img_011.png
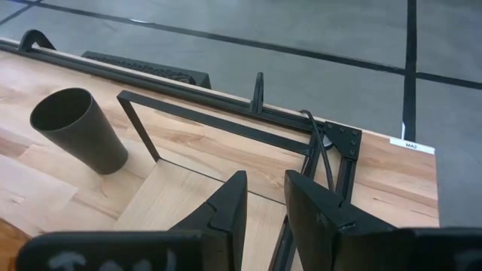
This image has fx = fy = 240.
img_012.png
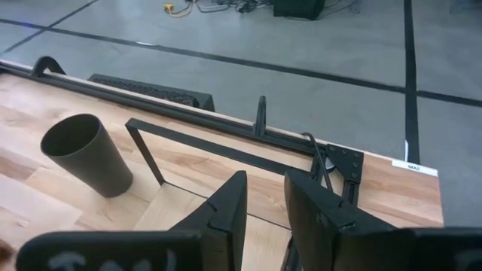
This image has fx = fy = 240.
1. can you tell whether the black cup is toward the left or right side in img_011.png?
left
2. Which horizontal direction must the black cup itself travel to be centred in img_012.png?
right
